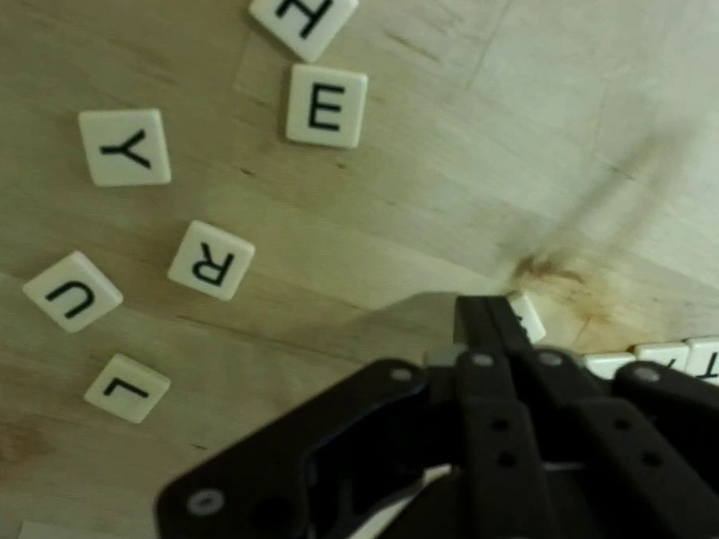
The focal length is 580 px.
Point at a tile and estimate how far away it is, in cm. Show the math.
Position in the image: (72, 291)
Edge pixels: (49, 268), (98, 318)
Size in pixels = sqrt((98 - 49)^2 + (318 - 268)^2) = 70 px
Physical size ≈ 1.8 cm
Distance = focal length * physical size / size in pixels = 580 * 1.8 / 70 = 14.9 cm
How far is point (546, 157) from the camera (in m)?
0.165
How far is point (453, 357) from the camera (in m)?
0.140
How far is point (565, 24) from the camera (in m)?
0.149
